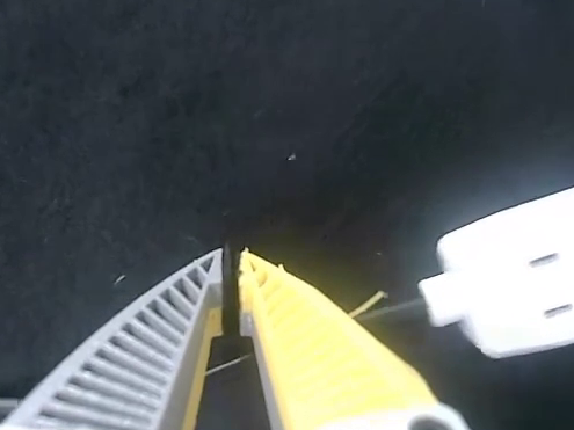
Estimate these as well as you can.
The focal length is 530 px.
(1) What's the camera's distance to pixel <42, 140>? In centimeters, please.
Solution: 12.8 centimeters
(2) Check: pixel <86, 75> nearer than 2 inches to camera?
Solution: no
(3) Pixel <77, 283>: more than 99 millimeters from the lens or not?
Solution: yes
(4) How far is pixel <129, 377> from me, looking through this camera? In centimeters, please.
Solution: 8.8 centimeters
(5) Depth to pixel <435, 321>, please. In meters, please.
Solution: 0.130 meters
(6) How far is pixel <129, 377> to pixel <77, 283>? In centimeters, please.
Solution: 5.1 centimeters
